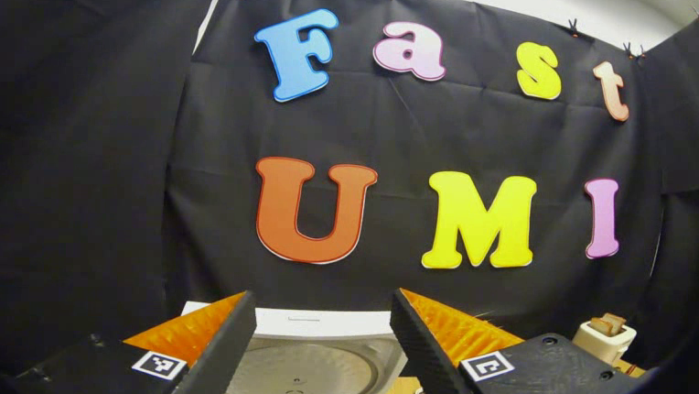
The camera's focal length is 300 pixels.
**Question:** Now find how far the surface at (519, 311) is from the surface at (166, 103). Answer in a sentence.
**Answer:** The Euclidean distance from the surface at (166, 103) to the surface at (519, 311) measures 1.161 metres.

**Question:** Estimate the camera's range to the surface at (468, 188). Answer in a sentence.
**Answer:** The depth of the surface at (468, 188) is 0.699 metres.

**Question:** How far does the camera sit from the surface at (166, 103)? Answer in a sentence.
**Answer:** The depth of the surface at (166, 103) is 0.613 metres.

**Question:** please estimate depth for the surface at (551, 325)
Answer in a sentence.
**Answer:** The distance from the camera to the surface at (551, 325) comes out to 0.647 metres.

